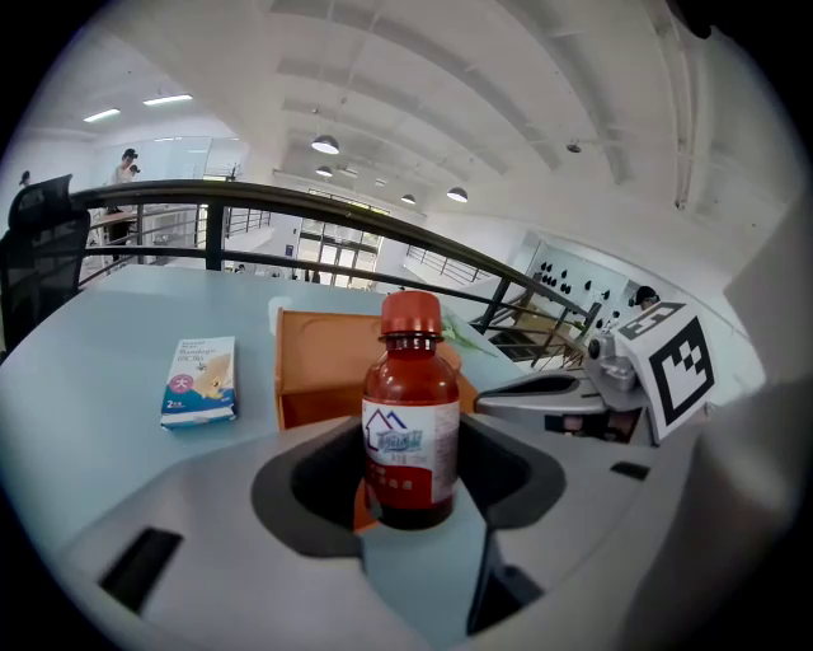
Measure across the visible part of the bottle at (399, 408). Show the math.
Physical size: about 4.2 cm
Edges: (361, 408), (459, 408)
Apparent size = 459 - 361 = 98 px
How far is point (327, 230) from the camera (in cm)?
450.4
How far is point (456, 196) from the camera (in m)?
4.510
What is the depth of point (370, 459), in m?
0.072
